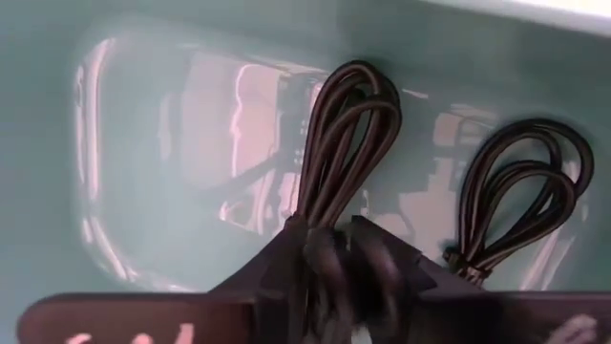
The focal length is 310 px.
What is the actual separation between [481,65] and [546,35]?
2.3 centimetres

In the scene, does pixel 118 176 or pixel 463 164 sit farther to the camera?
pixel 118 176

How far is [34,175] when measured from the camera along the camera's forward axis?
0.623ft

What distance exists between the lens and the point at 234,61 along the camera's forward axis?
0.14m

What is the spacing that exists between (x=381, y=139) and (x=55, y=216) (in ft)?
0.68

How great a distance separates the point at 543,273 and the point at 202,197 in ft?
0.55

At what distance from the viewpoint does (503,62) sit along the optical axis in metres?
0.12

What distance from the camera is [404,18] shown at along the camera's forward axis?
0.395 feet

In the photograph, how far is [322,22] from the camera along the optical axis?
128mm

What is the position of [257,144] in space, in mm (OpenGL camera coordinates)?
(-22, 14, -150)

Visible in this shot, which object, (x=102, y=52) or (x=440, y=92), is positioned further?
(x=102, y=52)

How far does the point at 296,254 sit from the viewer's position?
0.250 ft

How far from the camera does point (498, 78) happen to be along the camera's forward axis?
0.392ft

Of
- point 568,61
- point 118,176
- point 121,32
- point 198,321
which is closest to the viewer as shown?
point 198,321

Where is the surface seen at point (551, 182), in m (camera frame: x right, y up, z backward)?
(0.102, -0.003, -0.124)

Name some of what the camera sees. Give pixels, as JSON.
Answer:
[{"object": "looped cable", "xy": [347, 124]}]

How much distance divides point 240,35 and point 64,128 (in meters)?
0.12

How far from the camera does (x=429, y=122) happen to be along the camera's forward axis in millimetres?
130
